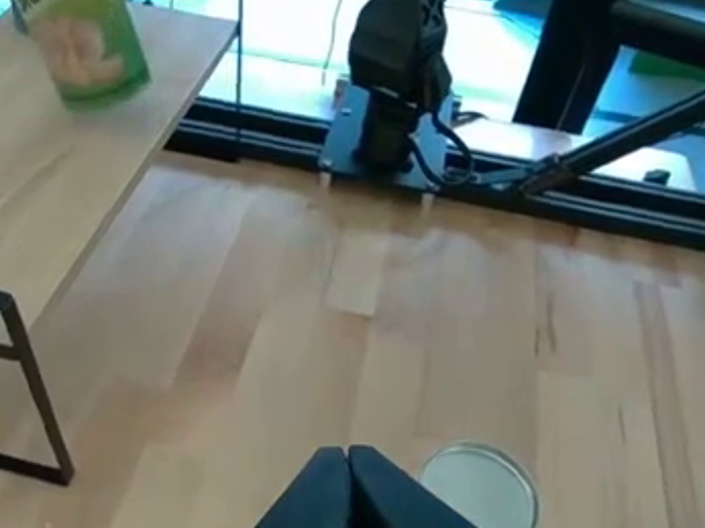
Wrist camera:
1. In the approach direction, what's the distance between the fingertips and the green-labelled can @ [80, 45]? I need it in mm.
Approximately 373 mm.
2. If the gripper were to line up with the green-labelled can @ [80, 45], would it shift left or right?
Left, no doubt.
